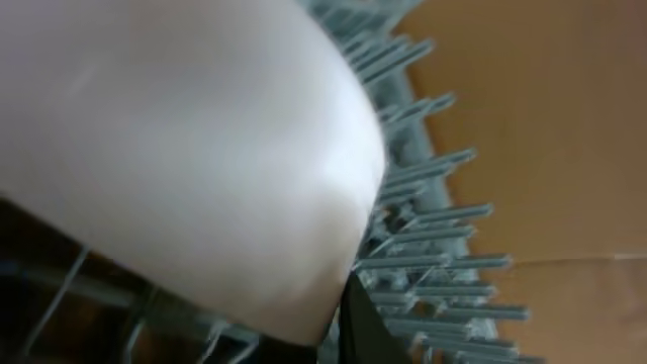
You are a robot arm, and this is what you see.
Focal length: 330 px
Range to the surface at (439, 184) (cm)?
36.7 centimetres.
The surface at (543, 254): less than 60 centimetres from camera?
Yes.
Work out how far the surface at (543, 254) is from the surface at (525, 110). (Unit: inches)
7.3 inches.
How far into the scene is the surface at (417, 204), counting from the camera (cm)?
33.7 centimetres.
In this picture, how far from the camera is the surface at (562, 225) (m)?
0.397 metres.
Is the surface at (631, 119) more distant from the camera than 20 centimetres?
Yes.
